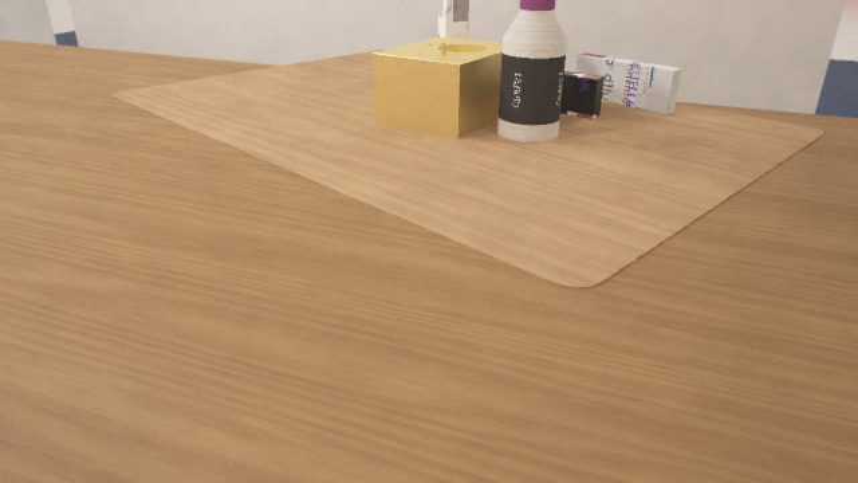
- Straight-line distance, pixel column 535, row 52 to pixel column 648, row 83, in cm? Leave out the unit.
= 18.2
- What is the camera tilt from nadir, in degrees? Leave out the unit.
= 64
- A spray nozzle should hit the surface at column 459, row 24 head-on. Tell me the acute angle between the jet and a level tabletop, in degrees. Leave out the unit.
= 0
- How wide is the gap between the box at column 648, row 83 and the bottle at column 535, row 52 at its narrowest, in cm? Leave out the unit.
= 12.6
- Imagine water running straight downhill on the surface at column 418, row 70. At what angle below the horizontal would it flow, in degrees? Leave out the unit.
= 90
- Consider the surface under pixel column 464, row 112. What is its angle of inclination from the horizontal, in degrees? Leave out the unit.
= 90
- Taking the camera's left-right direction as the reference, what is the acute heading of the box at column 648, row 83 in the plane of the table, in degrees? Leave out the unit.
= 48
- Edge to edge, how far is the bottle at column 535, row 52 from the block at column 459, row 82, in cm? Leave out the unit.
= 1.5
